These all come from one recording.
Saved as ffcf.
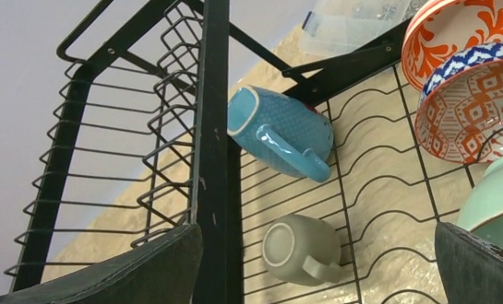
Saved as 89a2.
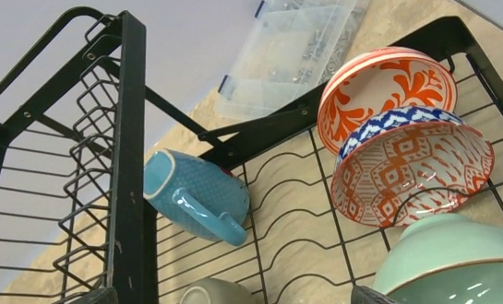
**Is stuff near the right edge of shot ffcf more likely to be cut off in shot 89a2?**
no

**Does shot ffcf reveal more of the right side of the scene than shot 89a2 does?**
no

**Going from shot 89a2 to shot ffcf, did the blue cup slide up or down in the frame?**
up

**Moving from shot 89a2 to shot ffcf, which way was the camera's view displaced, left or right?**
left

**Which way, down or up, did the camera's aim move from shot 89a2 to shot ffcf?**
down

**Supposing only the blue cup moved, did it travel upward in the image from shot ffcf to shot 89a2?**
no

